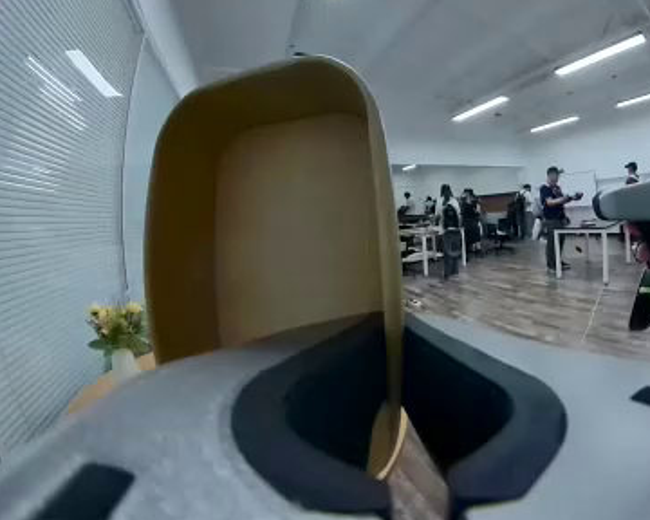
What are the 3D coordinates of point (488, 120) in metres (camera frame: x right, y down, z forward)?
(3.521, -2.934, 4.656)

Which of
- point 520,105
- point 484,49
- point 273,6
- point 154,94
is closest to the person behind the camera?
point 154,94

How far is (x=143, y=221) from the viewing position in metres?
1.72

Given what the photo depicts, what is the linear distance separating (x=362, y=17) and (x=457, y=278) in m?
4.26

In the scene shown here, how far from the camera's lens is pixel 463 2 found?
2035 mm

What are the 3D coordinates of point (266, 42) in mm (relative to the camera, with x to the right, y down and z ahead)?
(-922, -2767, 2883)

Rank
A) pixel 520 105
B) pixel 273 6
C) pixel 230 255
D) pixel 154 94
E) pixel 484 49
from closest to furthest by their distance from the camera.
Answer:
pixel 230 255, pixel 154 94, pixel 273 6, pixel 484 49, pixel 520 105

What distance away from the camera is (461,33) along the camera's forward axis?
8.533 ft

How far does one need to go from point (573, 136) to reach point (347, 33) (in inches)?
215.86

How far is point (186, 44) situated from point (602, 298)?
5.37 meters

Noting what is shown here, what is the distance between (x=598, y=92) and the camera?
3211mm

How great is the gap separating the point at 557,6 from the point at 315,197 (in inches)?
170.60

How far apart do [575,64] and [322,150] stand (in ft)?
13.51

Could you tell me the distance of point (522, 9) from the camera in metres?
1.86

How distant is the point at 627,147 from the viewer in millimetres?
3197

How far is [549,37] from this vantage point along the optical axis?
85.86 inches

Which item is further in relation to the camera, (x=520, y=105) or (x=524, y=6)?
(x=520, y=105)

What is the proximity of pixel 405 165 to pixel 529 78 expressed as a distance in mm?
3094

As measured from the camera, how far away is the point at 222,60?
124.02 inches

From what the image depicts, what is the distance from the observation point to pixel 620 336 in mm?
1578

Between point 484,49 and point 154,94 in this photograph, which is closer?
point 154,94

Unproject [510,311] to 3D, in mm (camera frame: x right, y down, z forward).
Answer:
(2044, 699, 2734)
